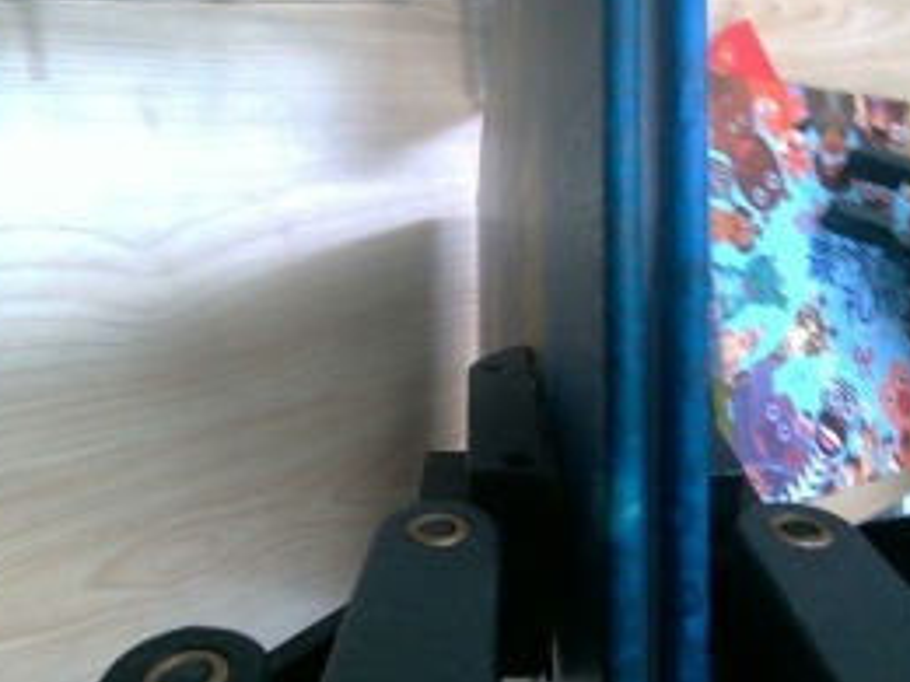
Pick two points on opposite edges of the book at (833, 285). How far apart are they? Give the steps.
True span ≈ 25.5 cm
Edges: (820, 89), (847, 486)
Span in pixels = √((847 − 820)² + (486 − 89)²) = 398 px
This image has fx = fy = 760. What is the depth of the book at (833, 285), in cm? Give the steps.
Distance = focal length × true span ÷ span in pixels = 760 × 25.5 ÷ 398 = 48.7 cm
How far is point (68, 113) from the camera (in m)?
0.28
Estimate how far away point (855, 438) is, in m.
0.49
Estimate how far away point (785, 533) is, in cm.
7.6
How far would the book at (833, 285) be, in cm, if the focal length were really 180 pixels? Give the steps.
Distance = focal length × true span ÷ span in pixels = 180 × 25.5 ÷ 398 = 11.5 cm
